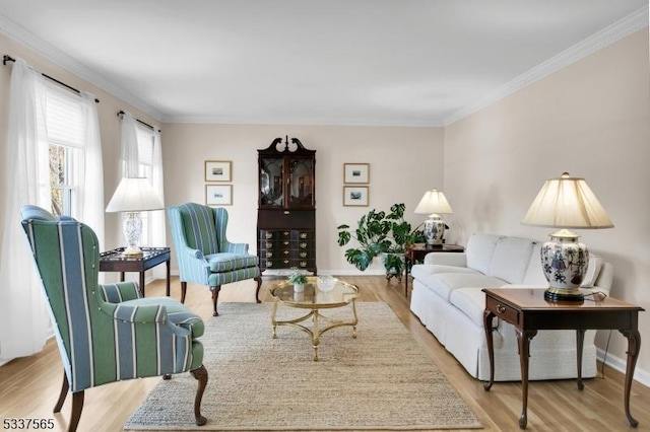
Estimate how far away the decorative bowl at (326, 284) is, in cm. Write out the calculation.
Endpoints: (316, 282), (336, 282)
Real span ≈ 18.2 cm
Apparent span = 336 - 316 = 20 px
Focal length ≈ 400 px
Depth = focal length × real span / apparent span = 400 × 18.2 / 20 = 364.0 cm
